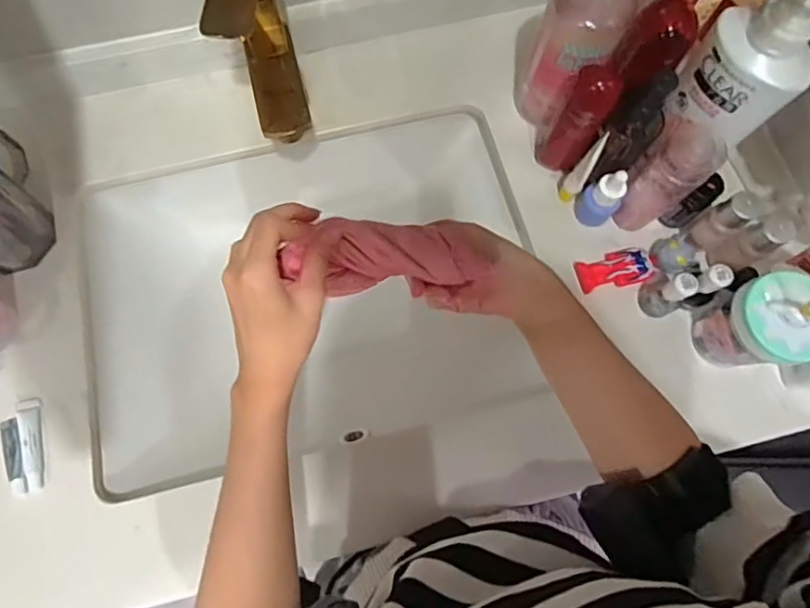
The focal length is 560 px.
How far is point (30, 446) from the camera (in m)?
0.467
